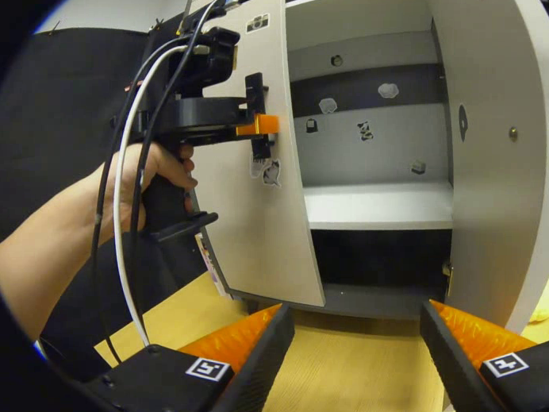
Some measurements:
(1) Please compare pixel (395, 167) and pixel (313, 171) and say which is nearer to the camera.
Solution: pixel (395, 167)
(2) From this vantage point, how far off is pixel (428, 271) in millimeters? A rough figure will do. Say it as you would aloud.
Solution: four hundred fifty-nine millimetres
(3) Looking at this photo, what's the depth of pixel (419, 162) in millimeters? A rough figure will do. Say it as you would aloud.
Solution: five hundred thirty-two millimetres
(4) Work out how far pixel (281, 234) is from the camera's viewpoint. [millimeters] A rough figure will do. Say it as you would aloud.
Solution: four hundred fifty-one millimetres
(5) Give me the depth of pixel (363, 298). [millimeters] A rough figure will do. Say it as you would aloud.
Solution: four hundred fifty millimetres
(6) What distance separates pixel (281, 234) from pixel (395, 167) in millimeters? A rough figure will do. Say it as you would aloud.
Solution: three hundred forty-eight millimetres
(7) Distance between pixel (493, 328) and pixel (363, 298) please
[millimeters] A rough figure will do. Say it as you would aloud.
Solution: four hundred six millimetres
(8) In this picture, how far from the camera is pixel (493, 328) in millimeters? A rough figure will do. Say it as you would aloud.
Solution: seventy-four millimetres
